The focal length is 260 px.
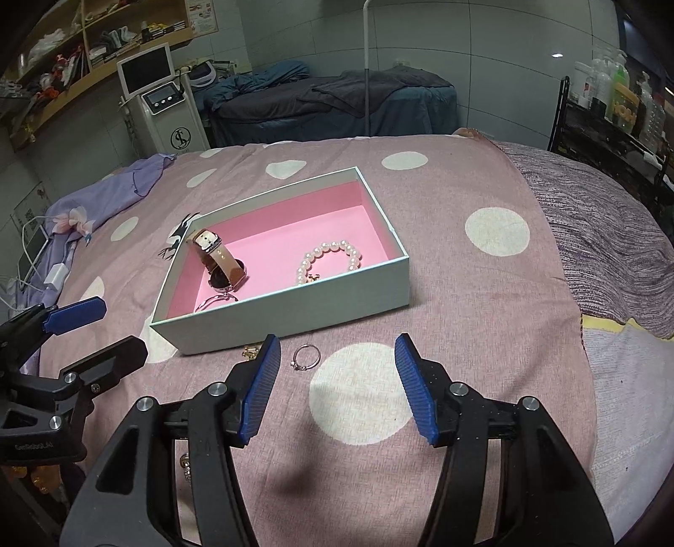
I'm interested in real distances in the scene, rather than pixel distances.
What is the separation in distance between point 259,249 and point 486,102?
1284mm

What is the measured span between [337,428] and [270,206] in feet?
0.744

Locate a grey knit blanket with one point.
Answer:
[611, 236]

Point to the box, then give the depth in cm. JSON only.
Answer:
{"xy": [295, 307], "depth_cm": 16.7}

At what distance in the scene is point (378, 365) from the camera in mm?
159

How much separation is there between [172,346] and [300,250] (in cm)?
15.9

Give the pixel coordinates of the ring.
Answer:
[306,357]

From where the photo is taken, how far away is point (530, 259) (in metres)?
0.180

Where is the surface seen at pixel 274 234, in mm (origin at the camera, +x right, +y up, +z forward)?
(-69, 43, 285)

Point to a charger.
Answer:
(55, 276)

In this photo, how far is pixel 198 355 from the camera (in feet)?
0.628

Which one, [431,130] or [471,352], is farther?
[431,130]

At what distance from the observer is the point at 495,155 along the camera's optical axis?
1.001ft

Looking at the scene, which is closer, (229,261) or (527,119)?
(229,261)

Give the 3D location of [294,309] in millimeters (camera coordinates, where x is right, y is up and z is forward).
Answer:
(-27, -24, 168)

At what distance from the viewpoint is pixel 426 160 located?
33.8 cm

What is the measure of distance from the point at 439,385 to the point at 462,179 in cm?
28.5

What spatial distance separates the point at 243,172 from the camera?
1.391ft

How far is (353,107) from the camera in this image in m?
0.738

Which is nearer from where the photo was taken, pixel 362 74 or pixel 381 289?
pixel 381 289

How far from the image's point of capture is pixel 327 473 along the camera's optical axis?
115 millimetres
